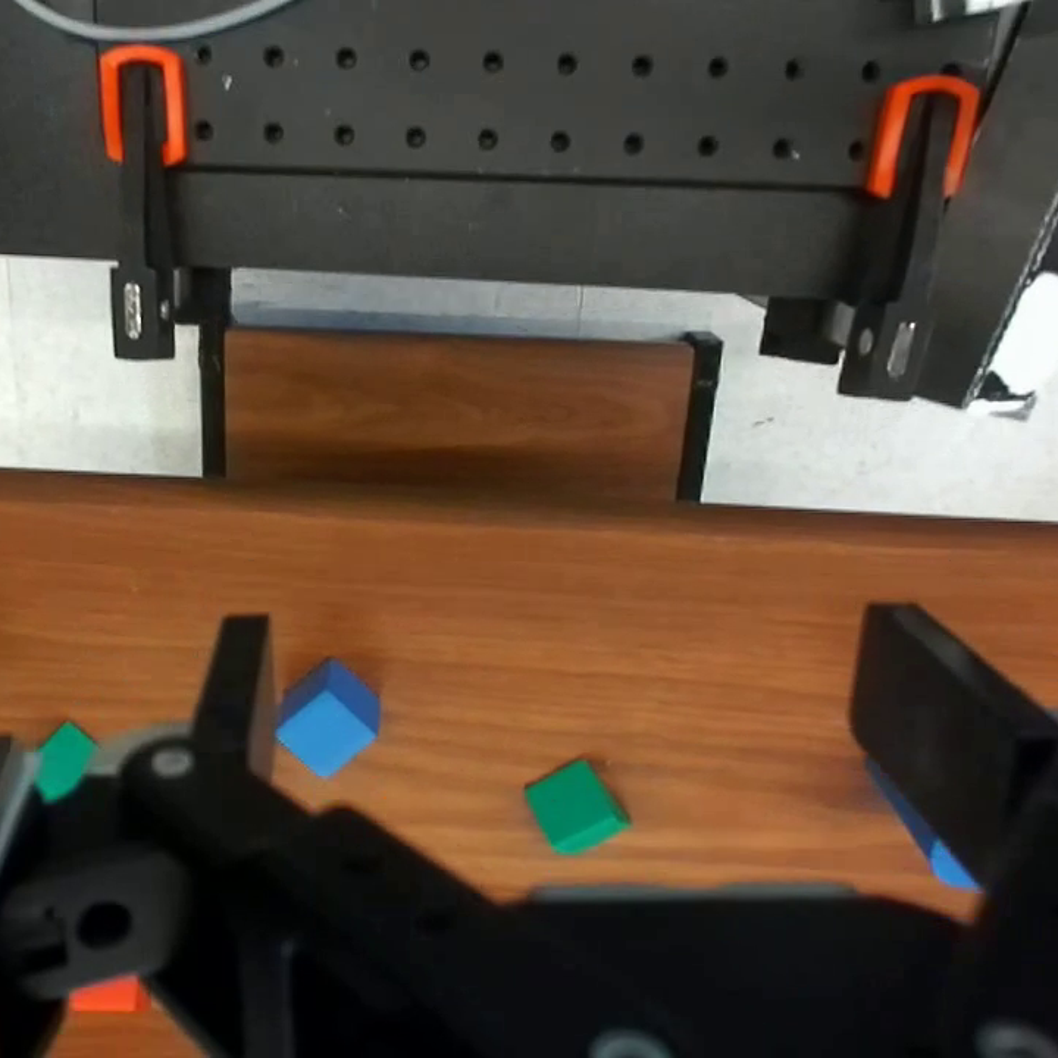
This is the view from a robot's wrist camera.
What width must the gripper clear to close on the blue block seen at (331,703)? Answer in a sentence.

The blue block seen at (331,703) has a width of 38 mm.

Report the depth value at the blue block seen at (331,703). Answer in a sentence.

The z-distance from the camera to the blue block seen at (331,703) is 416 mm.

